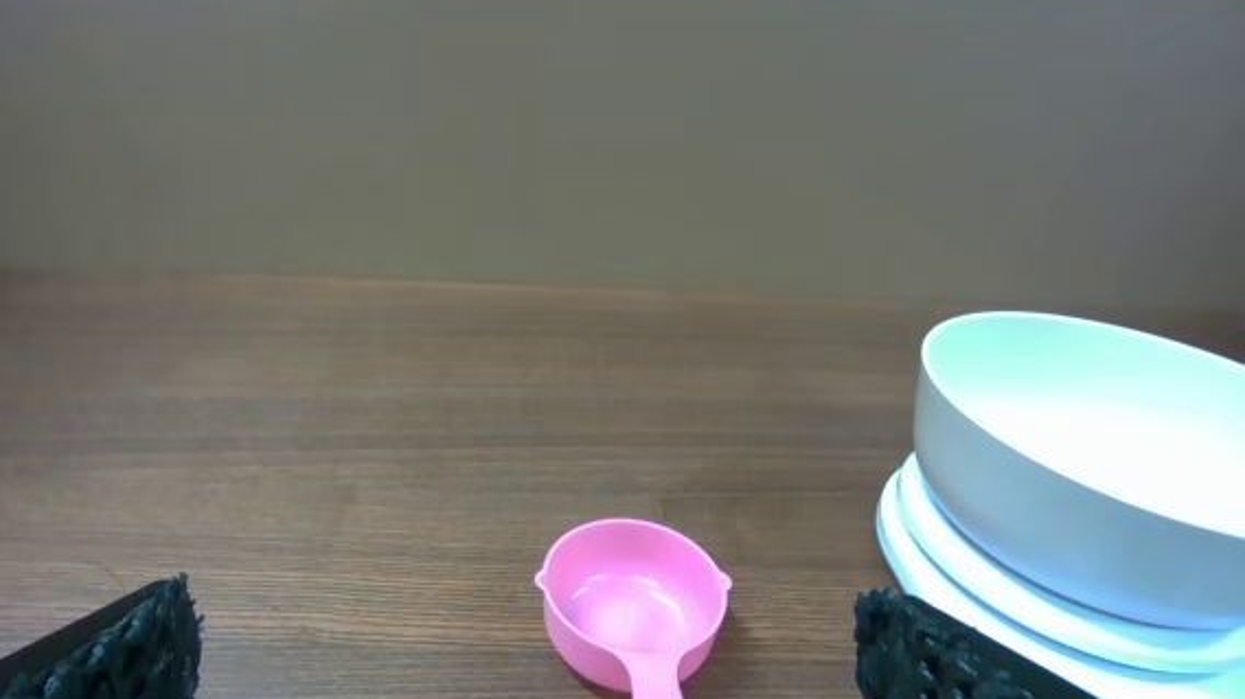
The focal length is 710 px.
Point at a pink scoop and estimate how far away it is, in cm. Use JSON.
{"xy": [634, 586], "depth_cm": 31.6}
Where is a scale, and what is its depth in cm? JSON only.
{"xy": [1164, 673], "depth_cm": 26.8}
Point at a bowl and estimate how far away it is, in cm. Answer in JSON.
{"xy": [1077, 413], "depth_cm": 36.0}
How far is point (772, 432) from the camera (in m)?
0.441
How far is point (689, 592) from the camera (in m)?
0.305
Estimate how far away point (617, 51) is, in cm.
52.9
